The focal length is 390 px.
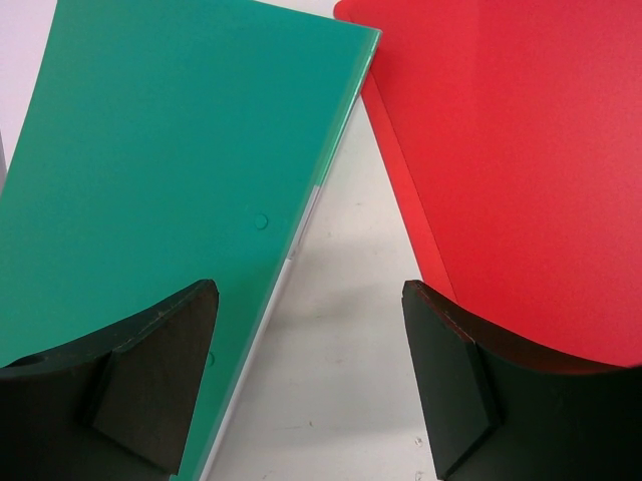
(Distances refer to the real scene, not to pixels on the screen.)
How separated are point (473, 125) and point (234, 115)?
0.129 meters

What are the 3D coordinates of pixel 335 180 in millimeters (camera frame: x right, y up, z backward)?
(7, 37, -223)

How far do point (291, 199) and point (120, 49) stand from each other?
0.503ft

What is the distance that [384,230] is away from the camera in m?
0.215

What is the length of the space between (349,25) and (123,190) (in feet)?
0.541

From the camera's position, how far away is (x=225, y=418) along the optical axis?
0.232m

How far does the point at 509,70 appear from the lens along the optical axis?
0.193 metres

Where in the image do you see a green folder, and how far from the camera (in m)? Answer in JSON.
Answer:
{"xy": [151, 150], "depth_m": 0.237}

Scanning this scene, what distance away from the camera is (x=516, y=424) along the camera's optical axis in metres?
0.063

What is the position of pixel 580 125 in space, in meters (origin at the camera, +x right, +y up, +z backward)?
(0.121, 0.057, -0.183)

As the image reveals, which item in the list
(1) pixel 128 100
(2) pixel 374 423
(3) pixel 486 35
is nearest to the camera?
(3) pixel 486 35

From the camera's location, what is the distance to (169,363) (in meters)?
0.105

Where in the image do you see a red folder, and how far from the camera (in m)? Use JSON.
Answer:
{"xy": [502, 131], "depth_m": 0.194}

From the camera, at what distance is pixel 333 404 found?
0.224 m

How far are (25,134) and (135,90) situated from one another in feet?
0.315

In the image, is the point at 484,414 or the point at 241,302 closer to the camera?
the point at 484,414

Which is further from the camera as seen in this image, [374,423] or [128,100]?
[128,100]

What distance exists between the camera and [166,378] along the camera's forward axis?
0.339 ft

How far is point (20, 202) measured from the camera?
268mm
